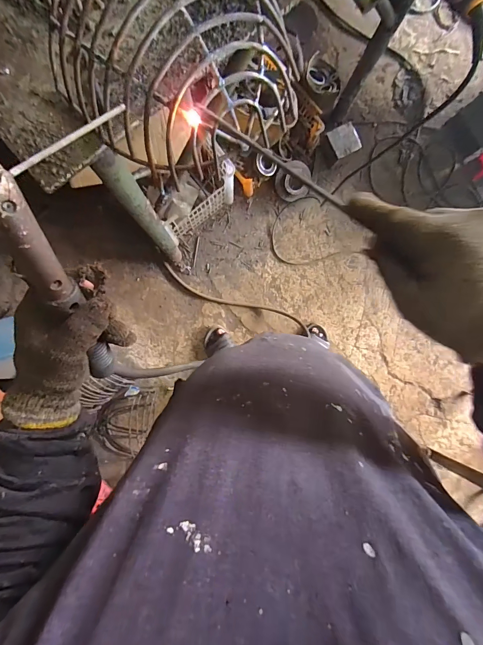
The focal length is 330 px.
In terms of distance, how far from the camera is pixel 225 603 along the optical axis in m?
0.156

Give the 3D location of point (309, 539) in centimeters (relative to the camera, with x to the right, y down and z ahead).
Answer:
(3.6, 11.6, 17.9)

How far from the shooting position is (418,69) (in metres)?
1.229

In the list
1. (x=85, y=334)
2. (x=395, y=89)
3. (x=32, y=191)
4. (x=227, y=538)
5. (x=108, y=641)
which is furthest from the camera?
(x=395, y=89)

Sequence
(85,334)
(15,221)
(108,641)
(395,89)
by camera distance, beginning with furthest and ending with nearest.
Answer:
(395,89) → (85,334) → (15,221) → (108,641)

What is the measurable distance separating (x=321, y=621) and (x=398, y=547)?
0.051 meters

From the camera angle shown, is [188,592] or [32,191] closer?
[188,592]

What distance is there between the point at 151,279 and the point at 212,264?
0.779ft

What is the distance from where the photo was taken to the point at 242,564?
0.560 feet

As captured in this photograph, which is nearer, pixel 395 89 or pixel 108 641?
pixel 108 641

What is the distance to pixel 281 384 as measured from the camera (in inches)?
11.29

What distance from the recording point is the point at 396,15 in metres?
0.788

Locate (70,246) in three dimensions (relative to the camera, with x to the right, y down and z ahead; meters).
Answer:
(-0.629, -0.279, 1.227)

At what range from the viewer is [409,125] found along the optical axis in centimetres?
124.7

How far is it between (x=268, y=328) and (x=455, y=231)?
1.076m

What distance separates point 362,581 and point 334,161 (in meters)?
1.318

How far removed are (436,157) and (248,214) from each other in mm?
759

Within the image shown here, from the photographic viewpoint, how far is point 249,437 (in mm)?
241

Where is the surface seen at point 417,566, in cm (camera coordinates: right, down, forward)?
(8.4, 11.6, 16.0)

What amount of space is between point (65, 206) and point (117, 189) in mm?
781

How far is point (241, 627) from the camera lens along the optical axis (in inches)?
5.83

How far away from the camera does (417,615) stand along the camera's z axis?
0.144 m

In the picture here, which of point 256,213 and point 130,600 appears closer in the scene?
point 130,600
